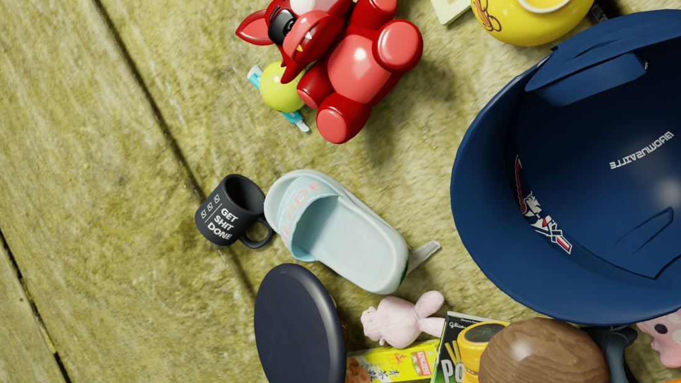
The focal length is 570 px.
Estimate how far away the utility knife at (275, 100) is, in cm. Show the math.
Edge pixels: (253, 66), (308, 131)
True span parallel to the image plane ≈ 11.4 cm
Span in the image = √((308 - 253)² + (131 - 66)²) = 85 px
Distance = focal length × true span / span in the image = 570 × 11.4 / 85 = 76.4 cm
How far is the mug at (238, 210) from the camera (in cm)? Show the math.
Edge pixels: (197, 227), (272, 228)
True span parallel to the image plane ≈ 10.6 cm
Span in the image = √((272 - 197)² + (228 - 227)²) = 75 px
Distance = focal length × true span / span in the image = 570 × 10.6 / 75 = 80.6 cm
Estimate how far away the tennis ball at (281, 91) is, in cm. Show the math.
Edge pixels: (281, 60), (281, 112)
True span parallel to the image plane ≈ 6.5 cm
Span in the image = 112 - 60 = 52 px
Distance = focal length × true span / span in the image = 570 × 6.5 / 52 = 71.2 cm
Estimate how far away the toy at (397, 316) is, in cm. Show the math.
Edge pixels: (363, 329), (444, 319)
True span parallel to the image plane ≈ 9.9 cm
Span in the image = √((444 - 363)² + (329 - 319)²) = 82 px
Distance = focal length × true span / span in the image = 570 × 9.9 / 82 = 68.8 cm
